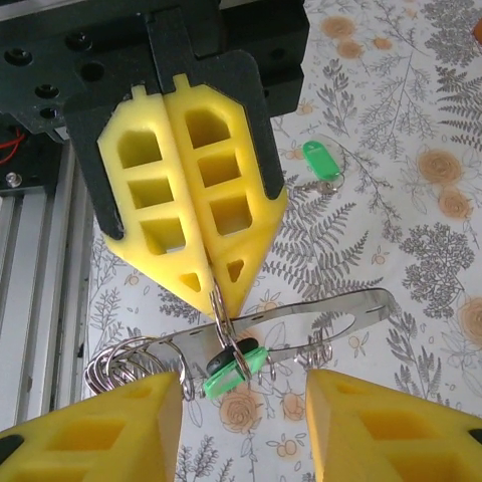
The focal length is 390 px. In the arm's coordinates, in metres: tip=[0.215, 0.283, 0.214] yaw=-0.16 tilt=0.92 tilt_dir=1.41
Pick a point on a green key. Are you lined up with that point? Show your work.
Green key: at (322, 165)
Going straight down, the gripper lands at: (243, 426)
Error right in the picture ≈ 0.078 m
Error up in the picture ≈ 0.218 m
Picture right, in the arm's axes = (cos(yaw), sin(yaw)) = (cos(-0.16), sin(-0.16)) = (0.987, -0.159)
Picture up, in the arm's axes = (-sin(yaw), cos(yaw)) = (0.159, 0.987)
Move = error right × picture right + error up × picture up = 0.078 × (0.987, -0.159) + 0.218 × (0.159, 0.987) = (0.112, 0.203) m
Goal = tip + move = (0.215, 0.283) + (0.112, 0.203) = (0.327, 0.486) m
Length of the move = √(0.112² + 0.203²) = 0.232 m
Lined up (within 0.02 m)? 0.232 ≥ 0.02, so no
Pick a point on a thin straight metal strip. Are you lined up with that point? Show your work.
Thin straight metal strip: at (10, 381)
Going straight down, the gripper lands at: (243, 426)
Error right in the picture ≈ -0.173 m
Error up in the picture ≈ 0.033 m
Picture right, in the arm's axes = (cos(yaw), sin(yaw)) = (cos(-0.16), sin(-0.16)) = (0.987, -0.159)
Picture up, in the arm's axes = (-sin(yaw), cos(yaw)) = (0.159, 0.987)
Move = error right × picture right + error up × picture up = -0.173 × (0.987, -0.159) + 0.033 × (0.159, 0.987) = (-0.166, 0.060) m
Goal = tip + move = (0.215, 0.283) + (-0.166, 0.060) = (0.049, 0.343) m
Length of the move = √((-0.166)² + 0.060²) = 0.177 m
Lined up (within 0.02 m)? 0.177 ≥ 0.02, so no
